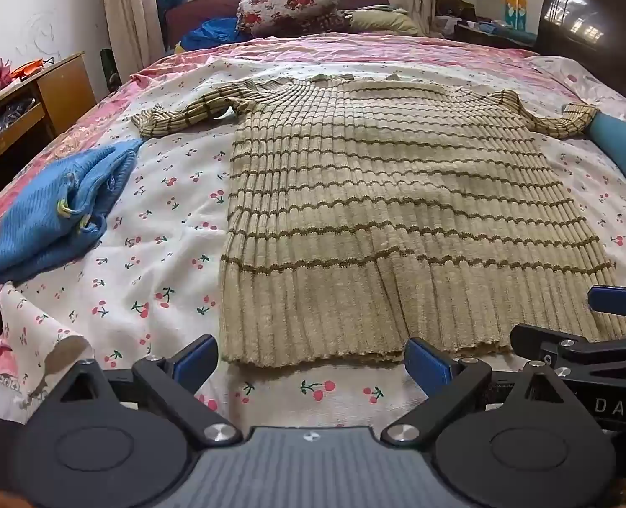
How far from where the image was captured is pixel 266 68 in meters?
0.60

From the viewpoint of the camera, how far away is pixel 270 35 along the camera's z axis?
1.40 m

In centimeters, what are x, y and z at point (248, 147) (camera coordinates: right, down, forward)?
(-6.5, -10.9, 30.1)

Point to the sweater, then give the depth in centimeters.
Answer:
[392, 211], 22.5 centimeters

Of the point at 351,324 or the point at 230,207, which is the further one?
the point at 230,207

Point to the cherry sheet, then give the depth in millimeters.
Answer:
(153, 211), 272 millimeters

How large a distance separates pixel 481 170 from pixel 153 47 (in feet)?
7.73

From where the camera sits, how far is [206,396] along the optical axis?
0.16 metres

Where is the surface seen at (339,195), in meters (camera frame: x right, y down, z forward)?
(0.021, -0.046, 0.242)

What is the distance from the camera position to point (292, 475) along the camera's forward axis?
0.153 ft

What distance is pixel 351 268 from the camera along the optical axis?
0.20 metres

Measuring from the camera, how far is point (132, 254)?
23.7 centimetres

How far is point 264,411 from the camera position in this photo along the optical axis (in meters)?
0.15

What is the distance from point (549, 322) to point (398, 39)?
1.09 meters

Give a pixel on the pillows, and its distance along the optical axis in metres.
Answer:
(291, 2), 1.283 metres

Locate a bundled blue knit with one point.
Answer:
(57, 211)

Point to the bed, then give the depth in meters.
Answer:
(266,47), 0.855 meters

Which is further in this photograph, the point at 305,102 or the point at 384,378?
the point at 305,102

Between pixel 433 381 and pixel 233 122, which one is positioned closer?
pixel 433 381

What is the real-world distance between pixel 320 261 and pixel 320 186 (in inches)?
3.12

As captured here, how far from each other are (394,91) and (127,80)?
2.16 metres

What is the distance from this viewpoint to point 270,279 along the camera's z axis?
0.20 meters
